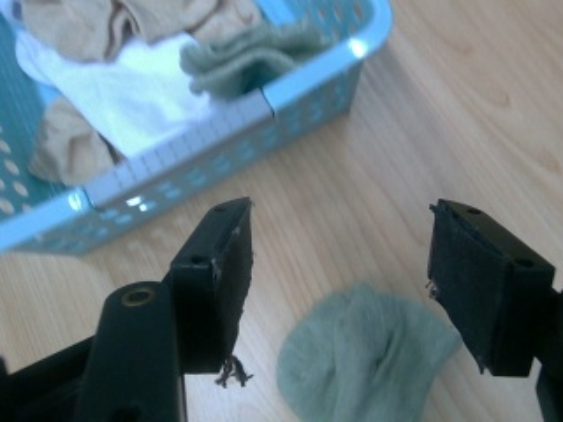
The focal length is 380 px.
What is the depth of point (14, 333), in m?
0.22
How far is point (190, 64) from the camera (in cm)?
17.7
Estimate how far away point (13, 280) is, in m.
0.22
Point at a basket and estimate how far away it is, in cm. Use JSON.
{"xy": [2, 211], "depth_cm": 18.9}
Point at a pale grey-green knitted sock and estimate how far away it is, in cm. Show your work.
Location: (368, 349)
Endpoints: (296, 327), (425, 395)
Apparent size = sqrt((425 - 296)^2 + (395 - 327)^2) = 146 px
Physical size ≈ 7.5 cm
Distance from the camera = focal length * physical size / apparent size = 380 * 7.5 / 146 = 19.5 cm
